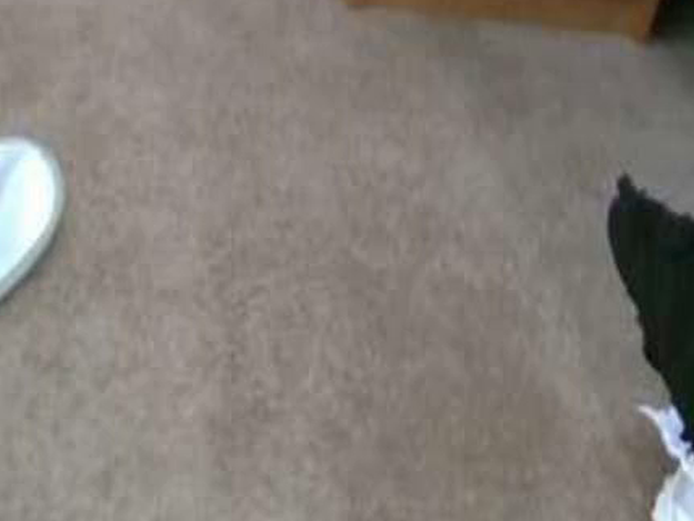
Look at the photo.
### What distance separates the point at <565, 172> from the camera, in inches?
I'd say 32.9 in.

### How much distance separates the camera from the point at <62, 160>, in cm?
67.4 cm or so.

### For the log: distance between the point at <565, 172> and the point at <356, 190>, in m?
Around 0.232 m, point to point.

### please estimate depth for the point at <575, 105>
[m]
I'd say 0.934 m.

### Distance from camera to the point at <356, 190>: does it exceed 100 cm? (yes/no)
No.

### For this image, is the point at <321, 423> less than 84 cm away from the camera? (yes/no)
Yes.

